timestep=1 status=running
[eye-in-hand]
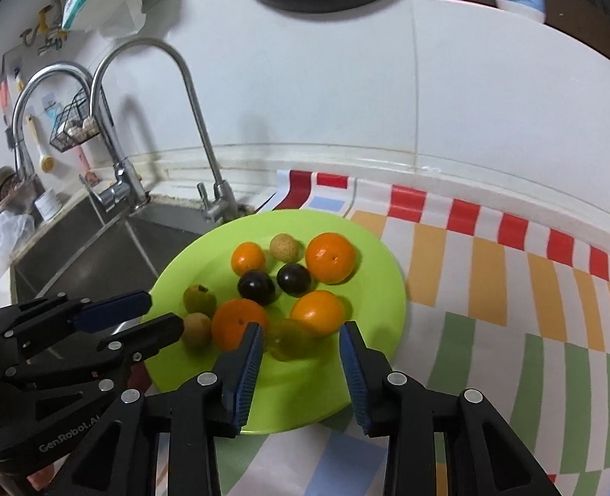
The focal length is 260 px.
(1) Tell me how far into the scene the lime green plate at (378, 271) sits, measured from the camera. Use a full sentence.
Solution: The image puts the lime green plate at (378, 271) at a depth of 20.5 cm.
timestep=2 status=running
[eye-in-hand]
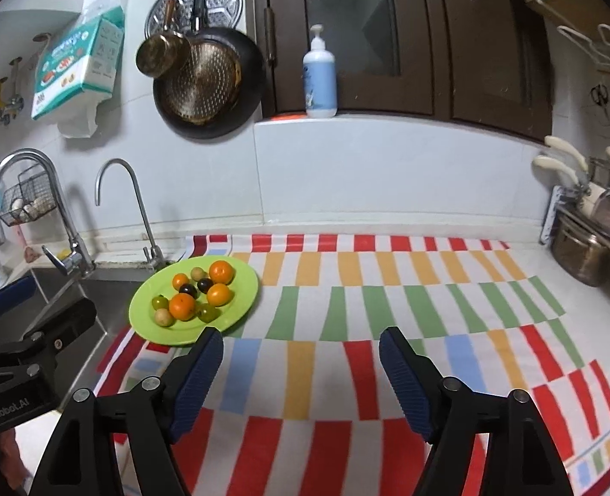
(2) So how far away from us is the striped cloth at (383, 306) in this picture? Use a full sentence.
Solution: Measured from the camera, the striped cloth at (383, 306) is 36.7 cm away.
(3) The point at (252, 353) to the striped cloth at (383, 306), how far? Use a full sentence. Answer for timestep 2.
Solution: Going straight from the point at (252, 353) to the striped cloth at (383, 306) covers 19.6 cm.
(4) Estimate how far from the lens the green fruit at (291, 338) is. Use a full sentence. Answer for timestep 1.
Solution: The depth of the green fruit at (291, 338) is 15.7 cm.
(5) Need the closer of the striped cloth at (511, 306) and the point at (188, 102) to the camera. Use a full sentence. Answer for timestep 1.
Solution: Of the striped cloth at (511, 306) and the point at (188, 102), the shallower in depth is the striped cloth at (511, 306).
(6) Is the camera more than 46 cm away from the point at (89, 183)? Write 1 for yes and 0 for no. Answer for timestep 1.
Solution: 1
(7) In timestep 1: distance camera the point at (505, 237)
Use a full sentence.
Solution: The distance between the lens and the point at (505, 237) is 23.2 cm.
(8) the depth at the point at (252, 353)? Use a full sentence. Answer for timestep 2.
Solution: The image puts the point at (252, 353) at a depth of 30.3 cm.
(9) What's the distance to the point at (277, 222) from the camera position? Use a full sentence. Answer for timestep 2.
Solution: The distance between the lens and the point at (277, 222) is 53.9 cm.
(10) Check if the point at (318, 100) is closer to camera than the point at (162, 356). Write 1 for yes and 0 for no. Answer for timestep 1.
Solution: 0
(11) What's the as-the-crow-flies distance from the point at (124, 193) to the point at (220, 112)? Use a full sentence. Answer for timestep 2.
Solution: The point at (124, 193) and the point at (220, 112) are 33.0 cm apart.
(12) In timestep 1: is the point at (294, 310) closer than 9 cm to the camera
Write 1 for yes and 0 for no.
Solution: 0
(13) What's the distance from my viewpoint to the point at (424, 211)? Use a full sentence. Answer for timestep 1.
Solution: Seen from the camera, the point at (424, 211) lies at a depth of 27.6 cm.
